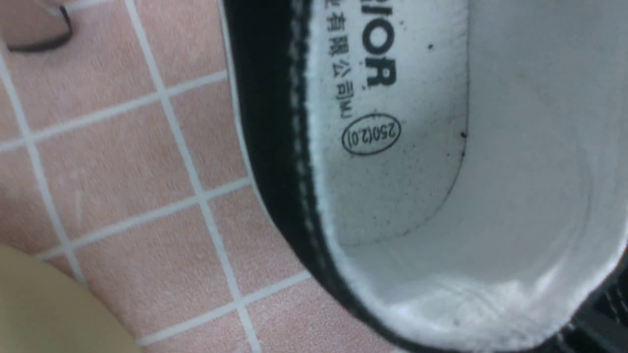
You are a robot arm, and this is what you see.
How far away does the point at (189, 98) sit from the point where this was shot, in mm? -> Maybe 164 millimeters.
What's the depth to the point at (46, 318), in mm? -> 127 millimeters.
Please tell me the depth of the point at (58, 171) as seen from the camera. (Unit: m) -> It's roughly 0.155 meters from the lens.
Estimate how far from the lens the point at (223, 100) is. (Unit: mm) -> That's 165 millimeters.
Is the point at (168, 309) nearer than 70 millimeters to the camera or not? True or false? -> False
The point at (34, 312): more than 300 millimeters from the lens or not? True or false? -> False
